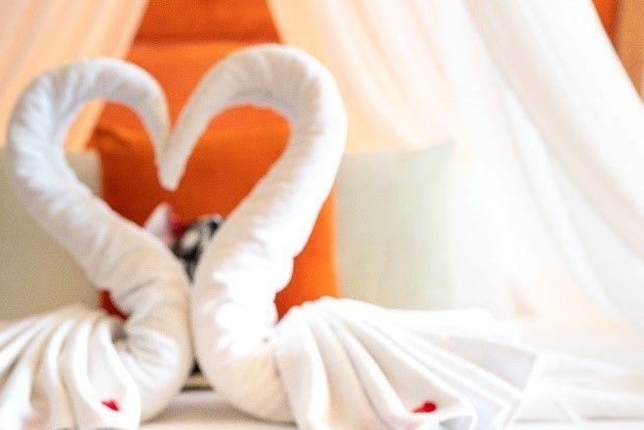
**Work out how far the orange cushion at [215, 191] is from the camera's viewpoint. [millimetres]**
About 2004 millimetres from the camera.

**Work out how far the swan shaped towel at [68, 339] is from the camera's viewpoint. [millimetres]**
About 1691 millimetres from the camera.

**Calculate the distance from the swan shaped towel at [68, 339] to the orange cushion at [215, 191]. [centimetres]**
Estimated: 44.6 centimetres.

